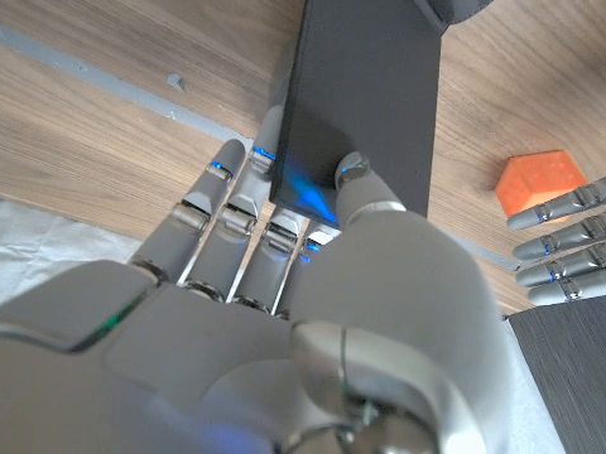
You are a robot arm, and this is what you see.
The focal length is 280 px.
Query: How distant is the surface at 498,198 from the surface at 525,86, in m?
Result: It comes to 0.155 meters.
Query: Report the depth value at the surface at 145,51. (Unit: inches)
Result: That's 9.6 inches.
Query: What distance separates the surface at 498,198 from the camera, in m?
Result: 0.392 meters, roughly.
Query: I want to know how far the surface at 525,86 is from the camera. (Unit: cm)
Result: Close to 27.5 centimeters.
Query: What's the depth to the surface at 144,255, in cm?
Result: 8.9 centimeters.
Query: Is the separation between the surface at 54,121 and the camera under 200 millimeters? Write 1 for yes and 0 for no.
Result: 0
